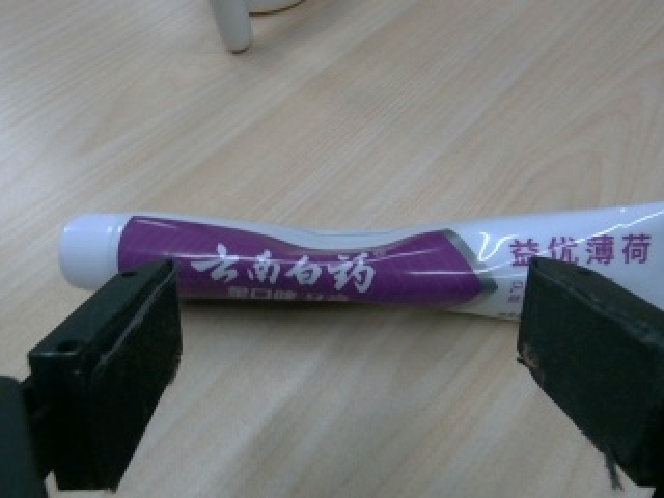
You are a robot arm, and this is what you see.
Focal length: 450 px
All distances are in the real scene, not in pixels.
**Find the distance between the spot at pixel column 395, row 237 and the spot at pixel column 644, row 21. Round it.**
21 cm.

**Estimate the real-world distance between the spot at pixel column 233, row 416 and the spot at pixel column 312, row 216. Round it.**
8 cm.

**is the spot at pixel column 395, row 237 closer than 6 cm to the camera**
No.

